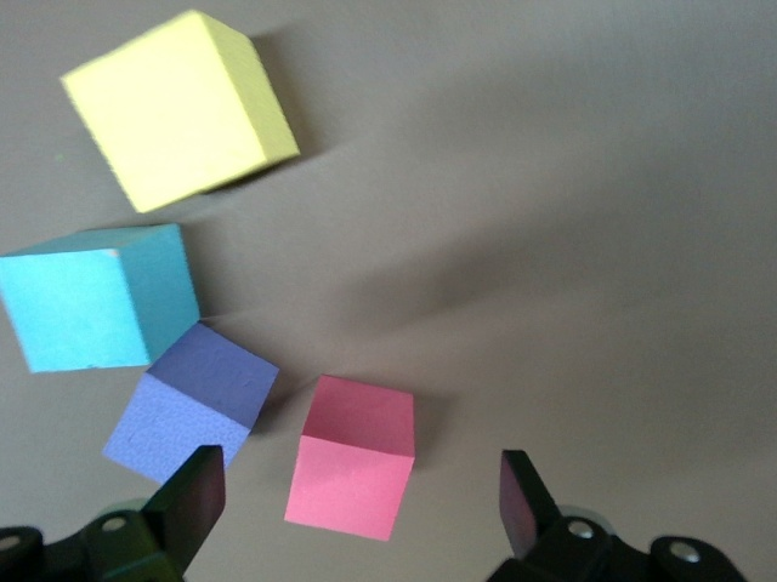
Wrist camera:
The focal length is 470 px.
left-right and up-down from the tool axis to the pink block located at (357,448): left by 0.8 centimeters, down by 2.2 centimeters
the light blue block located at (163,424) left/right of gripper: left
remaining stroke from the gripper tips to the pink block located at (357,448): 7.3 centimeters
